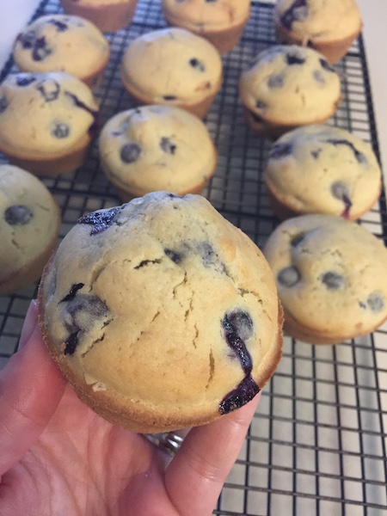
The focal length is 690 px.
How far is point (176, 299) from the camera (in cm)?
18.9
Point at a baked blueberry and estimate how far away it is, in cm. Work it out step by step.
Location: (100, 219)
Endpoints: (78, 223), (119, 209)
Apparent size = √((119 - 78)² + (223 - 209)²) = 43 px
True size ≈ 1.3 cm
Depth = focal length · true size / apparent size = 690 · 1.3 / 43 = 20.9 cm
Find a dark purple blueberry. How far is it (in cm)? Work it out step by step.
Location: (82, 318)
Endpoints: (64, 353), (95, 296)
Apparent size = √((95 - 64)² + (353 - 296)²) = 65 px
True size ≈ 1.8 cm
Depth = focal length · true size / apparent size = 690 · 1.8 / 65 = 19.1 cm
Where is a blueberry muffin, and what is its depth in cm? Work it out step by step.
Location: (161, 314)
Endpoints: (59, 245), (264, 383)
Apparent size = √((264 - 59)² + (383 - 245)²) = 247 px
True size ≈ 6.9 cm
Depth = focal length · true size / apparent size = 690 · 6.9 / 247 = 19.3 cm
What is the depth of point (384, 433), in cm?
27.3
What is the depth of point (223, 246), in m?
0.20
